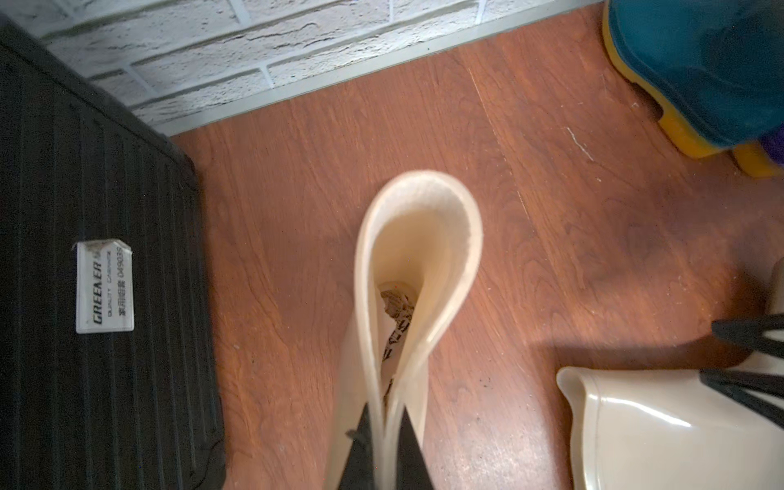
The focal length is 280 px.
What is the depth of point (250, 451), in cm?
30.4
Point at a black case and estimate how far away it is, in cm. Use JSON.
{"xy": [112, 419], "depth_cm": 18.7}
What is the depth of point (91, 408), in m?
0.18
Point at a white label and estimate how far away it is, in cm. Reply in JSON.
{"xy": [104, 281], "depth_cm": 20.0}
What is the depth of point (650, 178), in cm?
35.2
